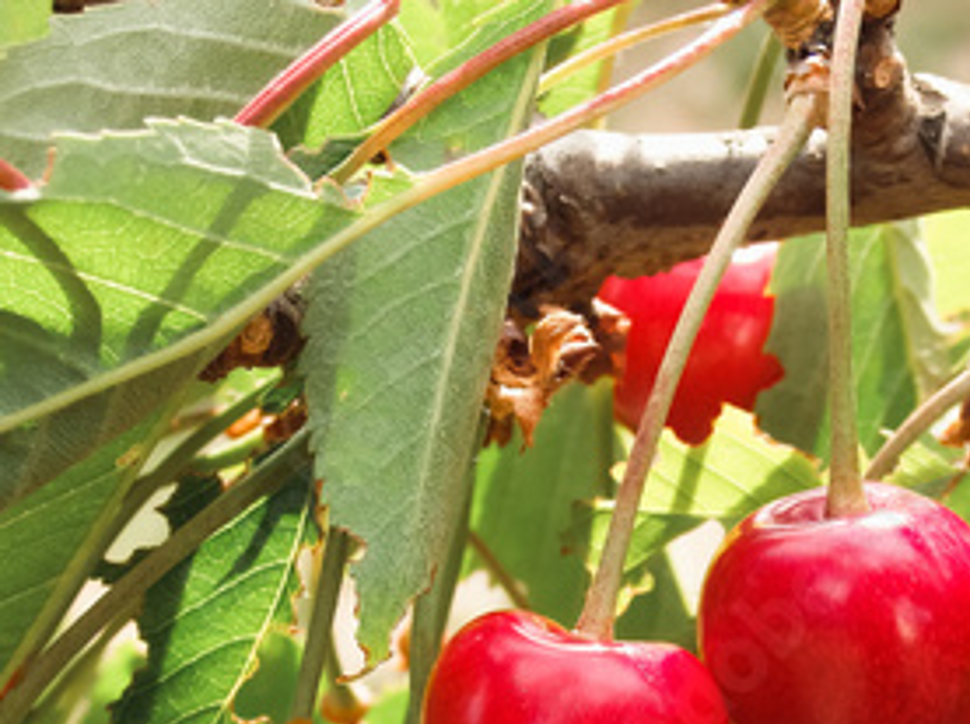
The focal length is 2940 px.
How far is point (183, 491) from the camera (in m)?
0.227
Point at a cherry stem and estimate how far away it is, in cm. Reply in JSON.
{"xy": [677, 362], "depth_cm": 19.9}
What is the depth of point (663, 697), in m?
0.190
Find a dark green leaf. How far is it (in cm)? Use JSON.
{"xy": [201, 683], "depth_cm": 21.7}
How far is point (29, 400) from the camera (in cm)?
18.8
